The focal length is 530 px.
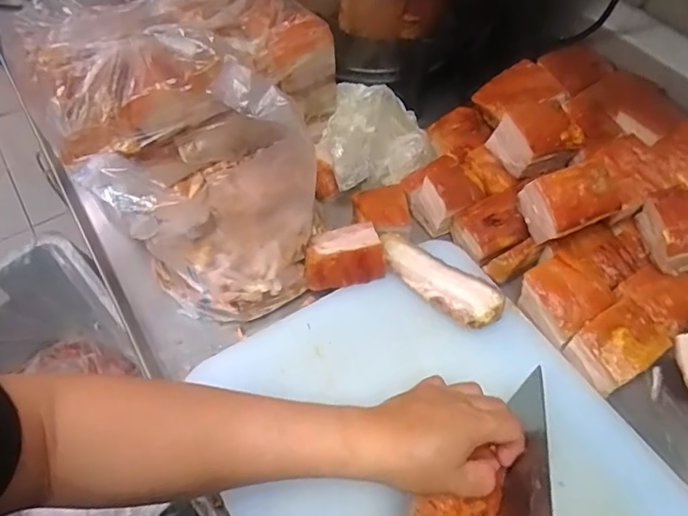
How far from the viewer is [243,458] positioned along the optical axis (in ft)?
1.204

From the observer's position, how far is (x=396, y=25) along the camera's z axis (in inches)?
27.37

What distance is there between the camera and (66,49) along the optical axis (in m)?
0.575

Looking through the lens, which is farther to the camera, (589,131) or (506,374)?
(589,131)

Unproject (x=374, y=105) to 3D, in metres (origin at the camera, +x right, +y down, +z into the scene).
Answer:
(0.037, -0.186, 0.649)

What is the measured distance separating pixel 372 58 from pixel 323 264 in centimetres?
34.8

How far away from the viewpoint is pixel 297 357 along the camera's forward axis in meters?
0.529

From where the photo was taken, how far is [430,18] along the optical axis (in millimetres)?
692

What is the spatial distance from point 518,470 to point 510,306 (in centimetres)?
18.3

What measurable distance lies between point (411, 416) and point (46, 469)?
9.73 inches

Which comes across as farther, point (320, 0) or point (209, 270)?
point (320, 0)

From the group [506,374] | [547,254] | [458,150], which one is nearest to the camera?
[506,374]

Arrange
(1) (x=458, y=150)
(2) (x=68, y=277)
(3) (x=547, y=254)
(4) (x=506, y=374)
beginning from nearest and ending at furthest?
(4) (x=506, y=374)
(3) (x=547, y=254)
(1) (x=458, y=150)
(2) (x=68, y=277)

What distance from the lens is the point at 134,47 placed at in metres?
0.537

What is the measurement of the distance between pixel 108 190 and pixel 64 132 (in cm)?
12.0

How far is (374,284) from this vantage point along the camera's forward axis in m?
0.576

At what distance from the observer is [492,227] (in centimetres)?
59.9

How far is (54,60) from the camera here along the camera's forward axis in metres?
0.571

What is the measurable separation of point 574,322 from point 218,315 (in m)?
0.371

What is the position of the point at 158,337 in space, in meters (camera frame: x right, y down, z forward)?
(-0.200, 0.086, 0.575)

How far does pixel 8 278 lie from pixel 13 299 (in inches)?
1.72

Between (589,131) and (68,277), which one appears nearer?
(589,131)

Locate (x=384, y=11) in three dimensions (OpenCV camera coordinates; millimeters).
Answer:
(51, -312, 673)
